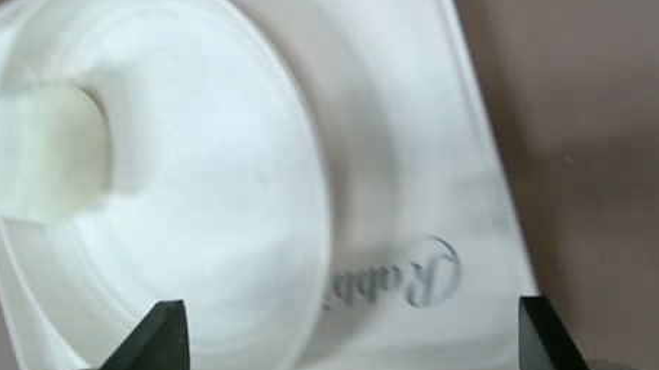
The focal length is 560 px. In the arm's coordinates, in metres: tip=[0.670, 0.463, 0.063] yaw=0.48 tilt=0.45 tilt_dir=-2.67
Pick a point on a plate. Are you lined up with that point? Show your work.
Plate: at (211, 218)
Where the gripper would land: (426, 243)
Offset right in the picture ~ -0.105 m
Offset up in the picture ~ -0.002 m
Picture right, in the arm's axes = (cos(yaw), sin(yaw)) = (cos(0.48), sin(0.48)) = (0.887, 0.462)
Picture up, in the arm's axes = (-sin(yaw), cos(yaw)) = (-0.462, 0.887)
Move = offset right * picture right + offset up * picture up = -0.105 * (0.887, 0.462) + (-0.002) * (-0.462, 0.887) = (-0.092, -0.050) m
Goal = tip + move = (0.670, 0.463) + (-0.092, -0.050) = (0.578, 0.413) m
Length of the move = sqrt((-0.092)**2 + (-0.050)**2) = 0.105 m
Lined up (within 0.02 m)? 0.105 >= 0.02, so no
